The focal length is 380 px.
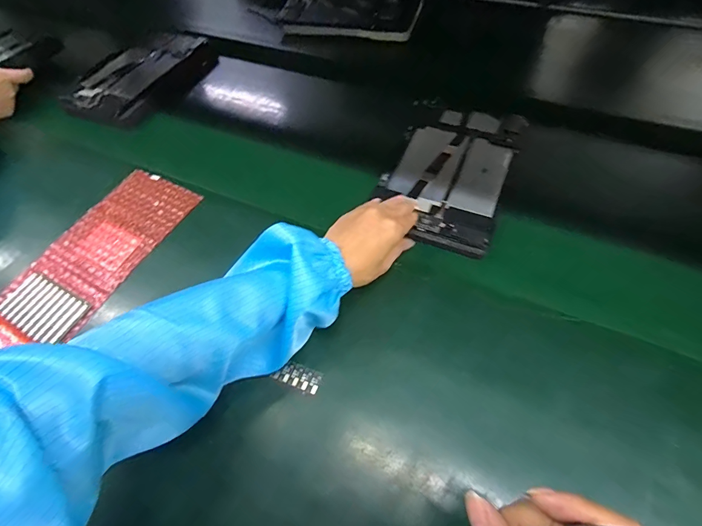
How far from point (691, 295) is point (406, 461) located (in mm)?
330

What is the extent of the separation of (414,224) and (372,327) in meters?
0.13

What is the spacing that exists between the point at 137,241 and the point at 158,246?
0.090ft

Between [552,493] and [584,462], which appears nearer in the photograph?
[552,493]

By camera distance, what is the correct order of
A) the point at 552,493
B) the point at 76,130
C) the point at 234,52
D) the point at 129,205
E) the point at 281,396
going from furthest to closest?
the point at 234,52 → the point at 76,130 → the point at 129,205 → the point at 281,396 → the point at 552,493

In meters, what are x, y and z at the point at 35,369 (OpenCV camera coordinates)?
(-0.191, 0.065, 0.229)

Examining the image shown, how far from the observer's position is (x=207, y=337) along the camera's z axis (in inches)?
11.39

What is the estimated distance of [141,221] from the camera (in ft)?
1.58

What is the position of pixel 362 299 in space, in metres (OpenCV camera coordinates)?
(0.013, 0.039, 0.404)

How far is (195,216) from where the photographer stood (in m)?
0.48

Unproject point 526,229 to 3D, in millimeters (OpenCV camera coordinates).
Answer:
(197, -38, 424)

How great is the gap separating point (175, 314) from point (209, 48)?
603 mm

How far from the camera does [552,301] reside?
380 millimetres

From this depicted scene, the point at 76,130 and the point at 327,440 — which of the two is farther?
the point at 76,130

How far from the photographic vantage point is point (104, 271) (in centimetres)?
44.6

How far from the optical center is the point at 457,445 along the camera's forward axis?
0.33 meters

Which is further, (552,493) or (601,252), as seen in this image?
(601,252)

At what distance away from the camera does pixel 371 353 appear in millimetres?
377

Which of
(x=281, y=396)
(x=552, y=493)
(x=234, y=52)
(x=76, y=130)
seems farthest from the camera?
(x=234, y=52)

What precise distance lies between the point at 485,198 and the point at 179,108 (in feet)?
1.75

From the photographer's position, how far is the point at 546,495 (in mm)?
183

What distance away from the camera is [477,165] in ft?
1.61

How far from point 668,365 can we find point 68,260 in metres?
0.65
